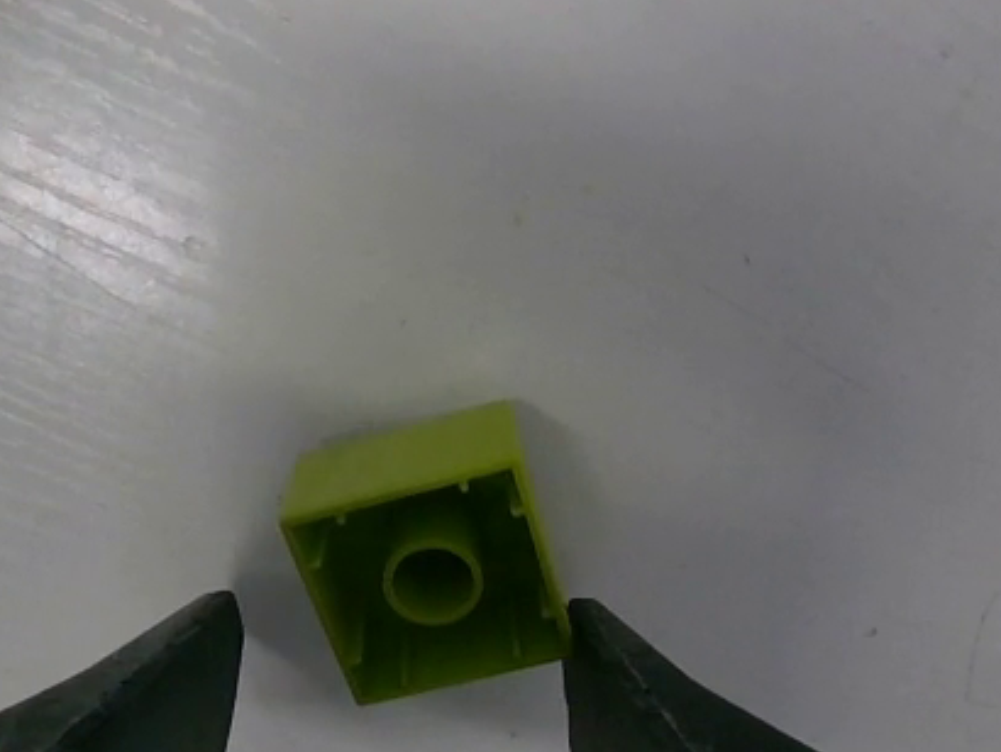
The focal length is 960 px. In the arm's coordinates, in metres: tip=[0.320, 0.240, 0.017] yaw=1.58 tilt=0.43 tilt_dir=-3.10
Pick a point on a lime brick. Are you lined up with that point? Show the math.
Lime brick: pixel (428, 557)
Spot straight below the gripper: (398, 617)
Offset right in the image ≈ 0.005 m
Offset up in the image ≈ 0.016 m
Image right, in the arm's axes = (cos(yaw), sin(yaw)) = (cos(1.58), sin(1.58)) = (-0.009, 1.000)
Image up, in the arm's axes = (-sin(yaw), cos(yaw)) = (-1.000, -0.009)
Move = offset right × image right + offset up × image up = 0.005 × (-0.009, 1.000) + 0.016 × (-1.000, -0.009) = (-0.016, 0.005) m
New position = tip + move = (0.320, 0.240) + (-0.016, 0.005) = (0.304, 0.245) m
Distance to move = √((-0.016)² + 0.005²) = 0.017 m
Lined up (within 0.02 m)? 0.017 < 0.02, so yes
